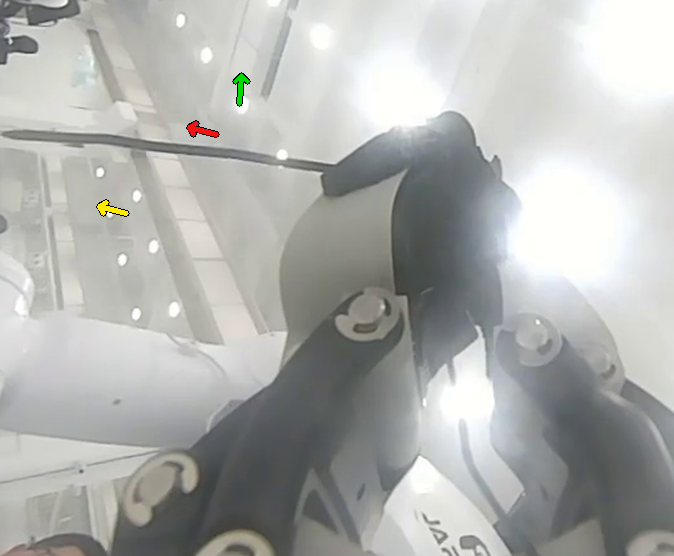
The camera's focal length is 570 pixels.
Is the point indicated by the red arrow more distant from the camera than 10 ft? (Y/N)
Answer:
Y
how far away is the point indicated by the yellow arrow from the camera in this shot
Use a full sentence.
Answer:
The range from the camera to the point indicated by the yellow arrow is 24.4 ft.
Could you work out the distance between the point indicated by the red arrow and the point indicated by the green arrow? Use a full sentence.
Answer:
The distance from the point indicated by the red arrow to the point indicated by the green arrow is 3.7 ft.
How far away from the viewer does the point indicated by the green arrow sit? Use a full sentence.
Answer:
In camera coordinates, the point indicated by the green arrow has a depth of 23.3 ft.
